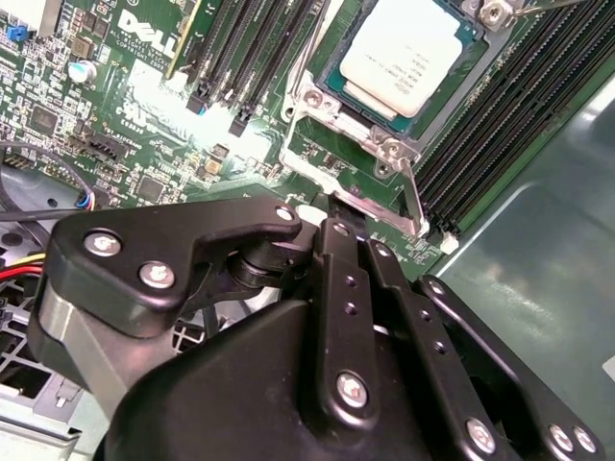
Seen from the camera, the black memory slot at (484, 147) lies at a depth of 7.5 in.
